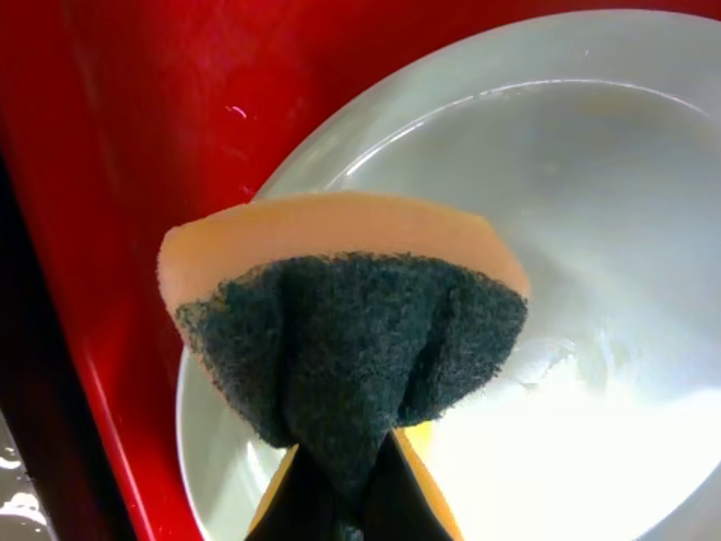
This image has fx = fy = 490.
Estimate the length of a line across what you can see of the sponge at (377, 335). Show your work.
True size ≈ 4.6 cm
Endpoints: (250, 204), (447, 406)
Apparent size = √((447 − 250)² + (406 − 204)²) = 282 px
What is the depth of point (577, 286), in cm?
12.8
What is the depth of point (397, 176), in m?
0.114
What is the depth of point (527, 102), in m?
0.111
